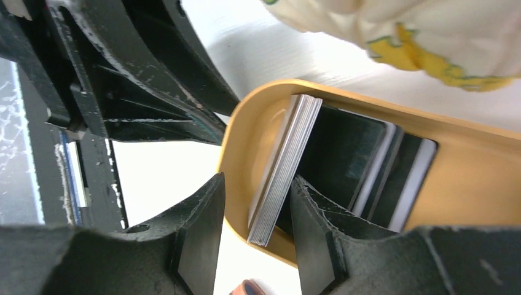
How much left-right adjustment before the fingers are lined up with the tan oval shallow dish at pixel (469, 195)?
right: 125 millimetres
